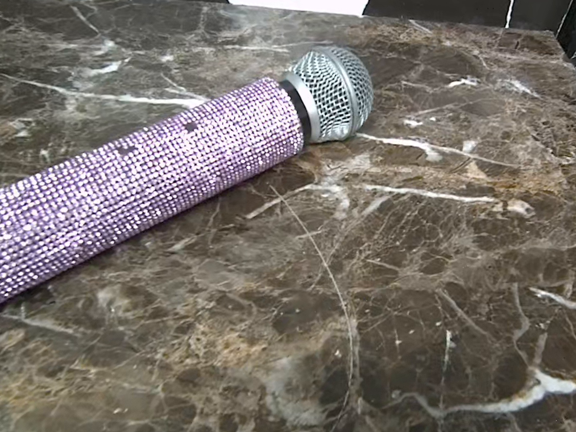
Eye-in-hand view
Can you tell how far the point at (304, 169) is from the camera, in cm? About 25.4 centimeters.
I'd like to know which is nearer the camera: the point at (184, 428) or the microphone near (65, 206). The point at (184, 428).
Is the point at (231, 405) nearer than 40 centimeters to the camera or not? Yes.
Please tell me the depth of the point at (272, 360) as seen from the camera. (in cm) About 18.1 centimeters.
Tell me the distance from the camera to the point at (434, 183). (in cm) About 24.3 centimeters.
